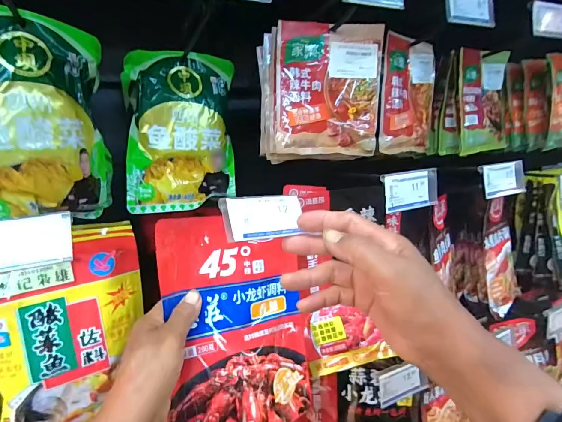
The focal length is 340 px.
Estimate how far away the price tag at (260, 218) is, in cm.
31.5
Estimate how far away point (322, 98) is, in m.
0.409
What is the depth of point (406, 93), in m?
0.473
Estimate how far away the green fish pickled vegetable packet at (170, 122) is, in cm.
47.0
